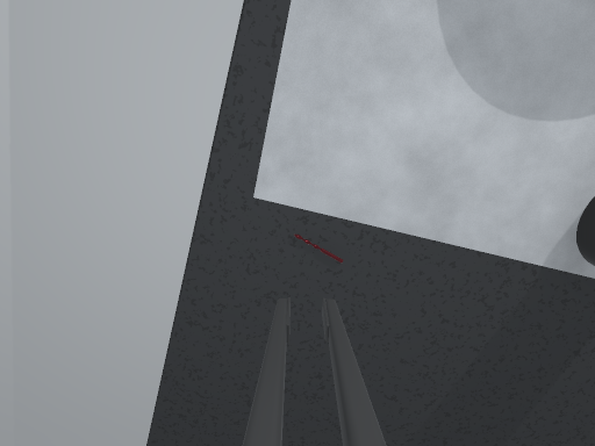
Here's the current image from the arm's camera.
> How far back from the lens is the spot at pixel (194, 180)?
0.891 m
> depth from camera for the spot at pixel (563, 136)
0.219 m
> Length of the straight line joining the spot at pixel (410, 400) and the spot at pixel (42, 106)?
1.131 m
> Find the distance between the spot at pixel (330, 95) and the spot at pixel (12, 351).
1.595 m
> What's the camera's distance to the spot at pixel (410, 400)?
0.312 m
